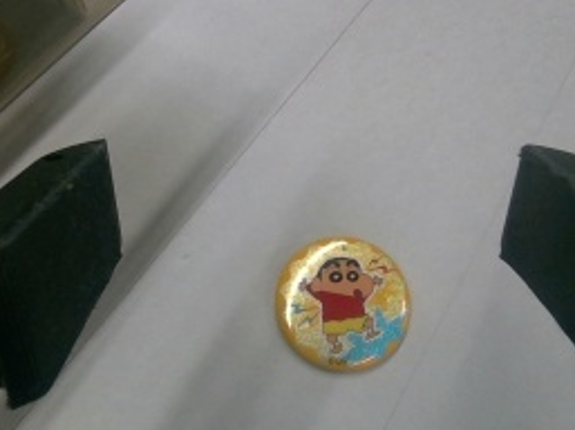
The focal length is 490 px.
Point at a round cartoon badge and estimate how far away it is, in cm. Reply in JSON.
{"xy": [343, 301], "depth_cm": 15.7}
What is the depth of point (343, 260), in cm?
16.3
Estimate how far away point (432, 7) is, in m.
0.224
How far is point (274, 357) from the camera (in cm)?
15.4
